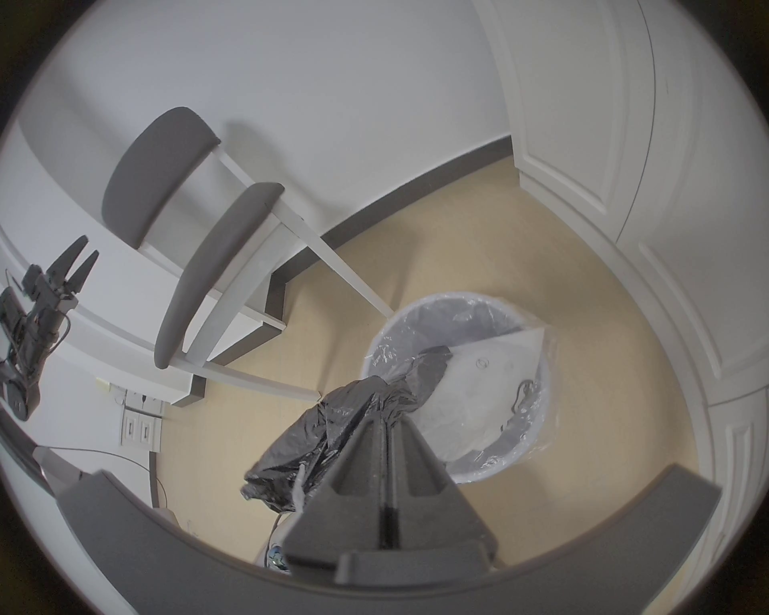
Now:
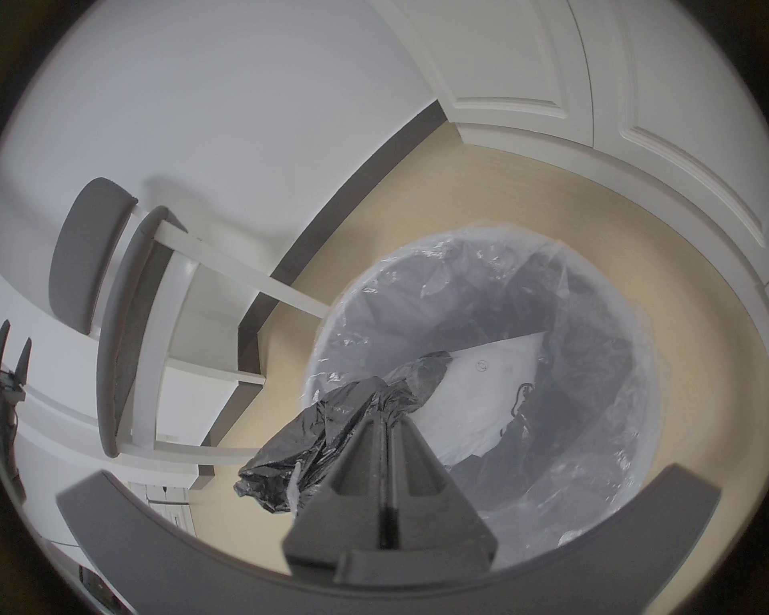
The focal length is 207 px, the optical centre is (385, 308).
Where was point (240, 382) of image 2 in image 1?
[264, 323]
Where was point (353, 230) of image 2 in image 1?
[402, 226]
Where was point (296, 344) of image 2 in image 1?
[325, 306]
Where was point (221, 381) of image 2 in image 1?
[248, 318]
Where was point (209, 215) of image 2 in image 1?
[280, 172]
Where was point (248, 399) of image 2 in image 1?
[265, 338]
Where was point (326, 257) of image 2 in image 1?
[371, 240]
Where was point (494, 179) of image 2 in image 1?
[531, 232]
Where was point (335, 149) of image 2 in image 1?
[409, 151]
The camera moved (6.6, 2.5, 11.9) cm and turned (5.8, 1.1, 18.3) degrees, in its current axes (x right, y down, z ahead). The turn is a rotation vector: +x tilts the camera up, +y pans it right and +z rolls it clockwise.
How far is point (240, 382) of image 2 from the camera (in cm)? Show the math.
In image 1: (264, 323)
Lens distortion: too large to triangulate
Depth by eye ≈ 60.9 cm
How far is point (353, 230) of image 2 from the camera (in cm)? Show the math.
In image 1: (402, 226)
Lens distortion: small
Without the rotation = (402, 226) rotated by (-5.8, -1.1, -18.3) degrees = (375, 249)
Shift in x = 375 - 353 = 22 px
Pixels from centre = 375 - 385 = -10 px
Depth = (focal length * move right - pixels from centre * move ahead) / shift = (207 * 6.6 - (-10) * 11.9) / 22 = (1366.2 - (-119)) / 22 = 1485.2 / 22 = 67.5 cm
